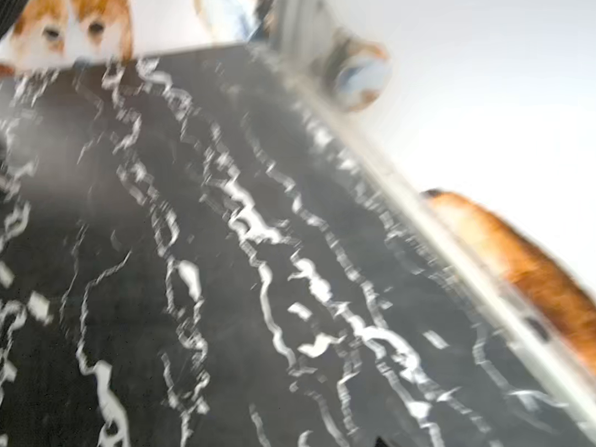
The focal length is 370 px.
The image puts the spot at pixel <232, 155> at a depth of 29.2 cm.
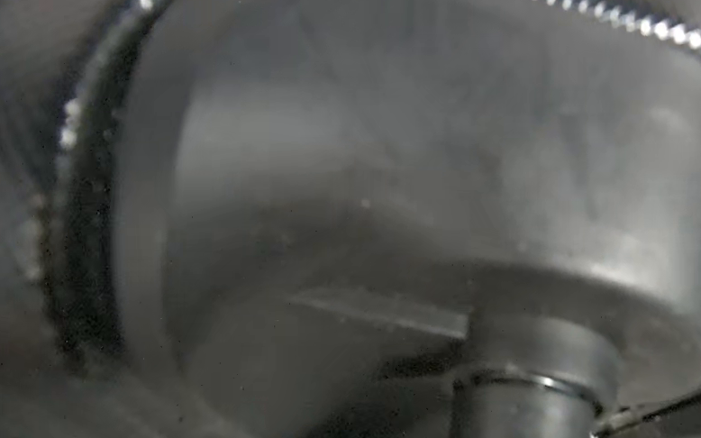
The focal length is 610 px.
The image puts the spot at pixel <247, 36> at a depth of 5.7 cm.
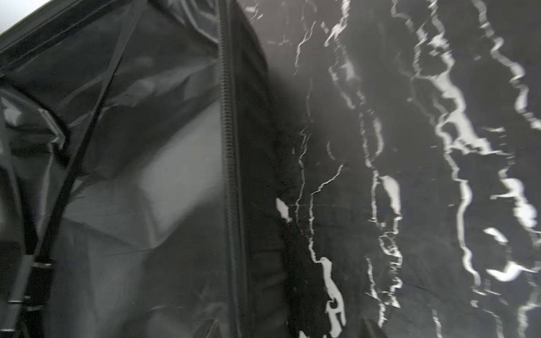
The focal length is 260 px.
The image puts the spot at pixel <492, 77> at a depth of 16.9 cm.
